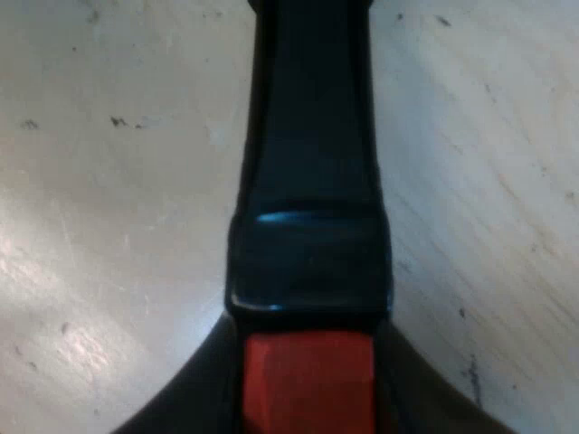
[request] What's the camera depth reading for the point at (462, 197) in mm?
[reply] As far as I can tell, the point at (462, 197) is 161 mm from the camera.
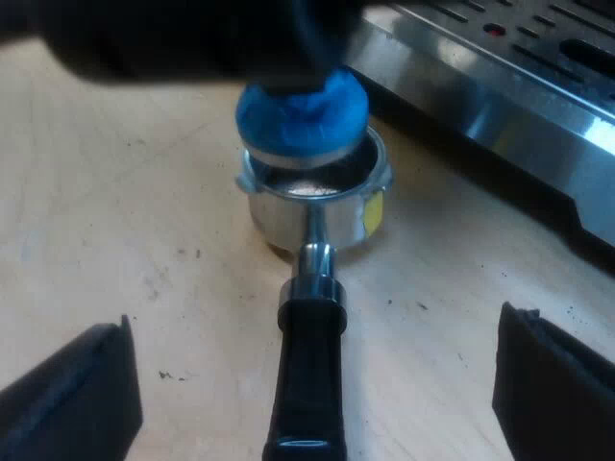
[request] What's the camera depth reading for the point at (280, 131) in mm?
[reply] As far as I can tell, the point at (280, 131) is 206 mm from the camera.
